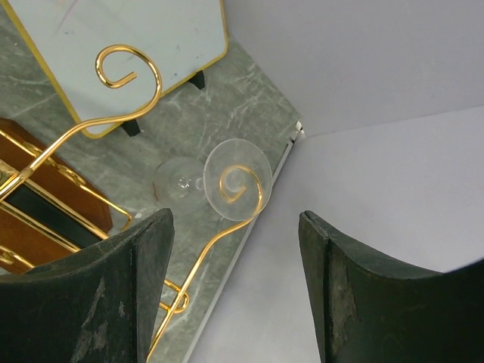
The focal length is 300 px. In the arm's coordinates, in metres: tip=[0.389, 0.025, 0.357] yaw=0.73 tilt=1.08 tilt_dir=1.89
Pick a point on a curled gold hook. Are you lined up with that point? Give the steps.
Curled gold hook: at (17, 179)
Spot straight below the gripper: (101, 201)
Gap right in the image ≈ -0.091 m
Gap up in the image ≈ 0.016 m
Image right, in the arm's axes = (cos(yaw), sin(yaw)) = (cos(0.73), sin(0.73)) = (0.745, 0.667)
Image up, in the arm's axes = (-sin(yaw), cos(yaw)) = (-0.667, 0.745)
Move = gap right * image right + gap up * image up = -0.091 * (0.745, 0.667) + 0.016 * (-0.667, 0.745) = (-0.078, -0.049) m
Goal = tip + move = (0.389, 0.025) + (-0.078, -0.049) = (0.311, -0.024) m
Distance to move = sqrt((-0.078)^2 + (-0.049)^2) = 0.092 m
Lined up (within 0.02 m)? 0.092 >= 0.02, so no
